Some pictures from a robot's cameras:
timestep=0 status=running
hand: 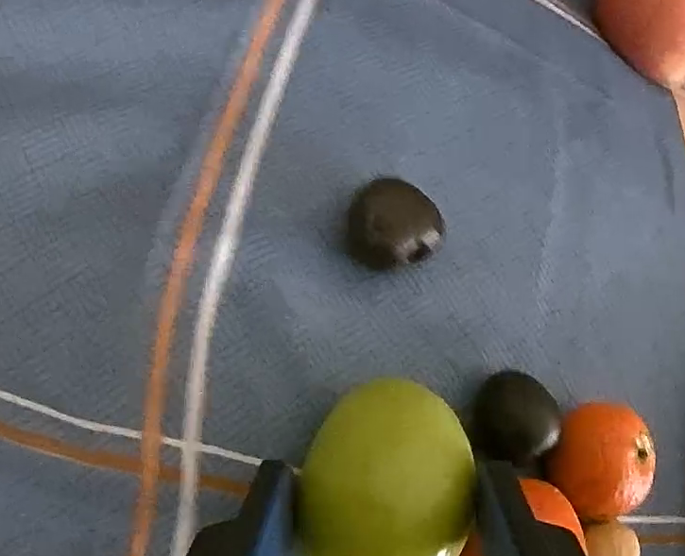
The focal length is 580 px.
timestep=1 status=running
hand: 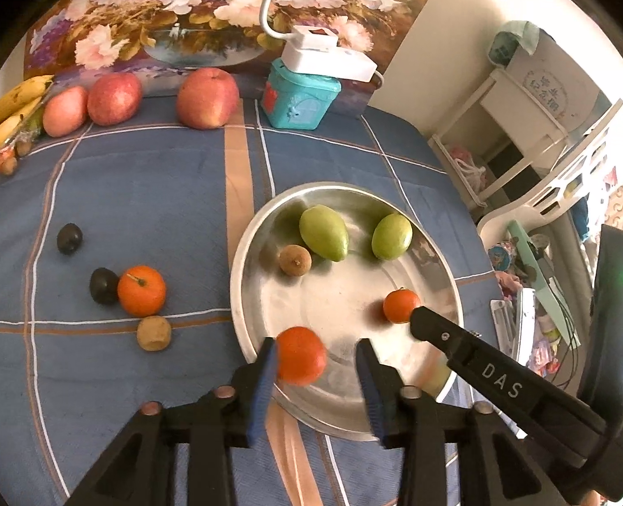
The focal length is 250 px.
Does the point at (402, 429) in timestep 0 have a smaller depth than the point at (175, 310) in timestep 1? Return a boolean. true
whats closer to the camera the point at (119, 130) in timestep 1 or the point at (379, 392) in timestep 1 point at (379, 392) in timestep 1
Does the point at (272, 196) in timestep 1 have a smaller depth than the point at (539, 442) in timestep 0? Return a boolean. false
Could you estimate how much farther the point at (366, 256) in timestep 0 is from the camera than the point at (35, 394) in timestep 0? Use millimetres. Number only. 35
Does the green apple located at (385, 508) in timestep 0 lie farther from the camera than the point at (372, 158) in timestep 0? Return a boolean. false
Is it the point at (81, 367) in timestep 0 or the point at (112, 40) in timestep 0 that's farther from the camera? point at (112, 40) in timestep 0
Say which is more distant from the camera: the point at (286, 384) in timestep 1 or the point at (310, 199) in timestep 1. point at (310, 199) in timestep 1
